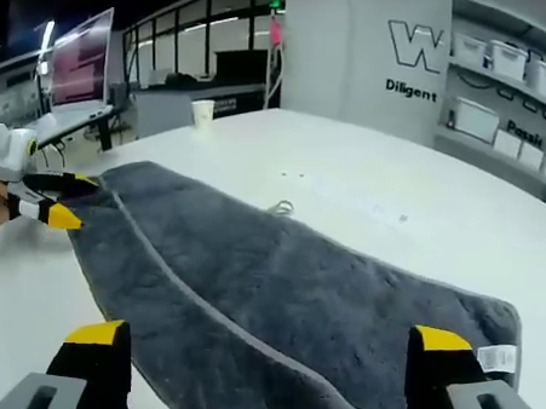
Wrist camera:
Is the spot at 461,153 less than 80 centimeters out from the lens?
1) No
2) Yes
1
Is the spot at 414,127 less than 400 centimeters out from the lens?
1) Yes
2) No
1
Is the spot at 228,140 less than 31 centimeters out from the lens?
1) Yes
2) No
2
Is the spot at 201,387 less than 10 centimeters out from the lens?
1) No
2) Yes
1
Is the spot at 279,45 less than 400 centimeters out from the lens?
1) No
2) Yes
2
Is the spot at 354,78 less than 150 centimeters out from the lens?
1) No
2) Yes
1
the spot at 80,67 further than 20 centimeters from cam
1) Yes
2) No
1
